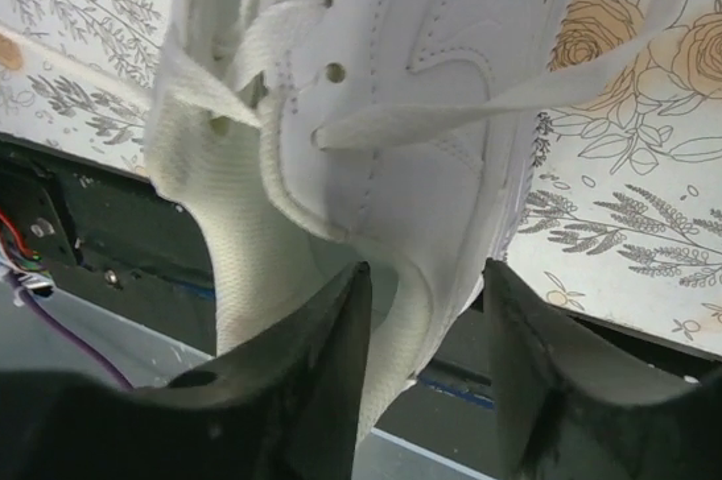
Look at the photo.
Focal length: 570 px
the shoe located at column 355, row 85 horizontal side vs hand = left
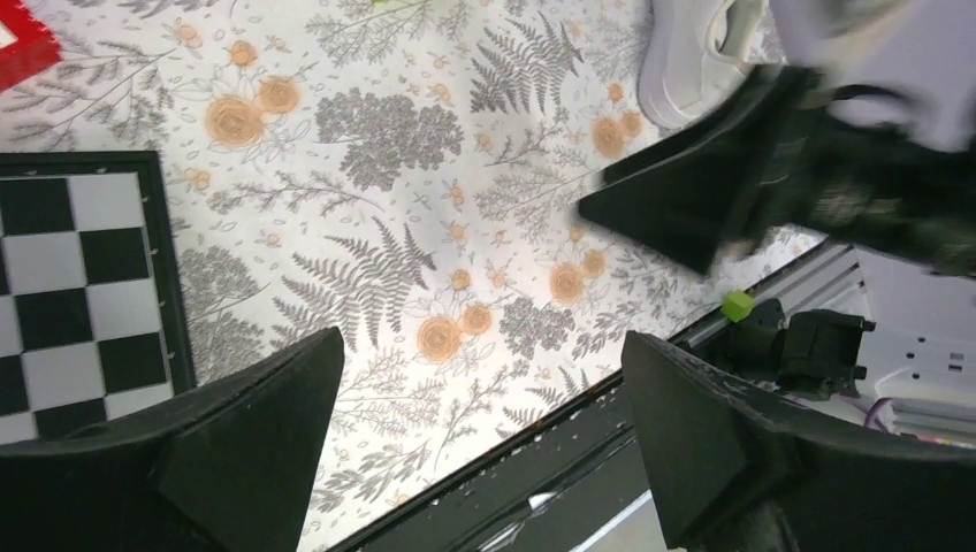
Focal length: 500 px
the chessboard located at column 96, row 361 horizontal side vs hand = left
